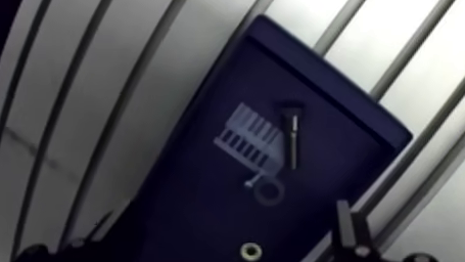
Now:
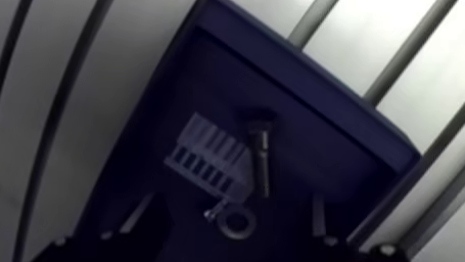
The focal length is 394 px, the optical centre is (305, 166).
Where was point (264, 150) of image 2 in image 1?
[294, 132]
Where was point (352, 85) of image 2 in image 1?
[361, 84]
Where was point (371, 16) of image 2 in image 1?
[375, 32]
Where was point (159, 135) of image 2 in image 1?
[212, 120]
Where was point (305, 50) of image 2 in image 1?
[326, 57]
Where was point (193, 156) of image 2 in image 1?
[238, 137]
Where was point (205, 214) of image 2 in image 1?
[246, 184]
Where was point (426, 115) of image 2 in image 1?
[418, 107]
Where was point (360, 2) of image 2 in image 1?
[367, 21]
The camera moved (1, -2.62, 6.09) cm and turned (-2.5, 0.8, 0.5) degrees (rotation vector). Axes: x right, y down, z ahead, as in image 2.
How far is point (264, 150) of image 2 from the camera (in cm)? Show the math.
Match in image 1: (294, 132)
Lens distortion: small
Without the rotation = (294, 132) rotated by (2.5, -0.8, -0.5) degrees = (288, 115)
Parallax in y = 115 - 150 = -35 px
Pixels from centre = 115 - 166 = -51 px
Depth = (focal length × move down - pixels from centre × move ahead) / parallax = (394 × (-2.62) - (-51) × 6.09) / (-35) = (-1032.28 - (-310.59)) / (-35) = -721.69 / (-35) = 20.6 cm
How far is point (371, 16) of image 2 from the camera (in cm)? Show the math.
Match in image 1: (375, 32)
Lens distortion: too large to triangulate
Estimated depth ≈ 18.5 cm
